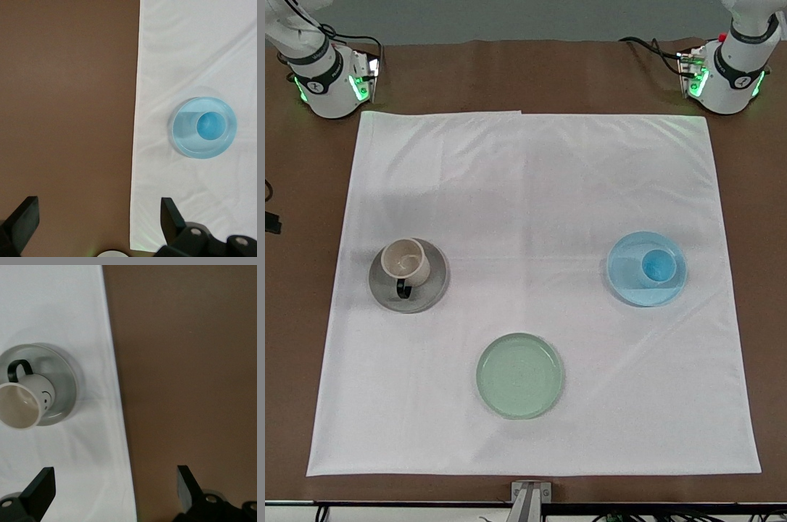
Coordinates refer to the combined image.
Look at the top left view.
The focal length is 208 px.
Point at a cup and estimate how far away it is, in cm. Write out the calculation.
Location: (211, 126)
Edges: (172, 127), (236, 127)
Apparent span = 236 - 172 = 64 px
True span ~ 18.6 cm
Distance from the camera = focal length * true span / apparent span = 208 * 18.6 / 64 = 60.5 cm
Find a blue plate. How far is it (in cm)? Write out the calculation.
Location: (184, 137)
Edges: (172, 127), (237, 127)
Apparent span = 237 - 172 = 65 px
True span ~ 18.7 cm
Distance from the camera = focal length * true span / apparent span = 208 * 18.7 / 65 = 59.8 cm
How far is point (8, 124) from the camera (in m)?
0.643
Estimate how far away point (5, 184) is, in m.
0.681
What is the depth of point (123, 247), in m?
0.705
